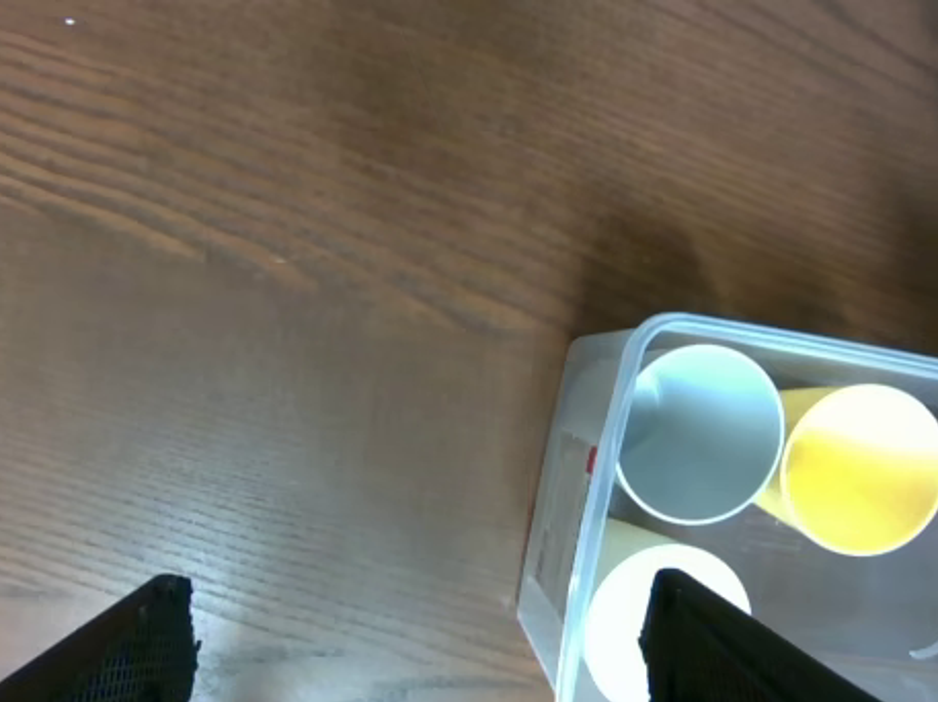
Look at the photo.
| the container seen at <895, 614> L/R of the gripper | right |
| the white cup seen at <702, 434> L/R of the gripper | right |
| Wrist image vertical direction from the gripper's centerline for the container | down |
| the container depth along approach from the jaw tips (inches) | 9 |
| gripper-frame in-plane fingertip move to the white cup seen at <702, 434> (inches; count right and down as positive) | (6, 4) |
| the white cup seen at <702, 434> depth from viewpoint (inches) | 13 |
